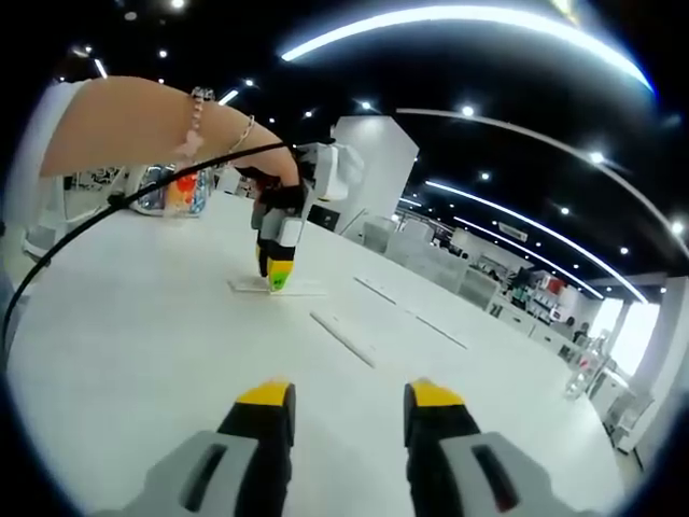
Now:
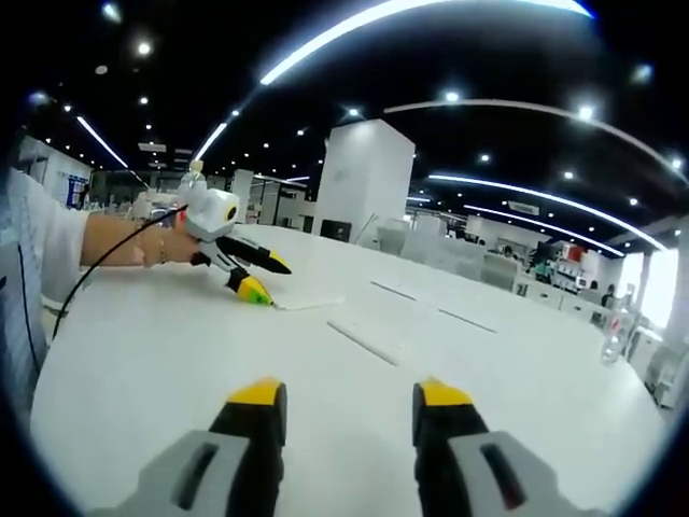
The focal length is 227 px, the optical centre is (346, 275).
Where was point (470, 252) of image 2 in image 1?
[453, 264]
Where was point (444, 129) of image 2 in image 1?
[451, 140]
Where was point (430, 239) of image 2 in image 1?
[414, 244]
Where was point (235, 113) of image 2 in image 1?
[248, 83]
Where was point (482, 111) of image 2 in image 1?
[495, 132]
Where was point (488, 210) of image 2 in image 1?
[476, 226]
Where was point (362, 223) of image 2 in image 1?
[351, 215]
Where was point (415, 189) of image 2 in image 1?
[409, 191]
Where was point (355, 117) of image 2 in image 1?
[367, 111]
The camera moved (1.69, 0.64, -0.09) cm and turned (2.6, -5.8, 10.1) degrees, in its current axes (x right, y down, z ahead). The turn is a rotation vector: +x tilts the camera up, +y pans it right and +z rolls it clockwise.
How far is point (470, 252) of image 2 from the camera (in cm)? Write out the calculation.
In image 1: (453, 264)
Lens distortion: too large to triangulate
Depth ≈ 104.8 cm
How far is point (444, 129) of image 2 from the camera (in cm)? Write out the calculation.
In image 1: (451, 140)
Lens distortion: too large to triangulate
Depth ≈ 286.2 cm
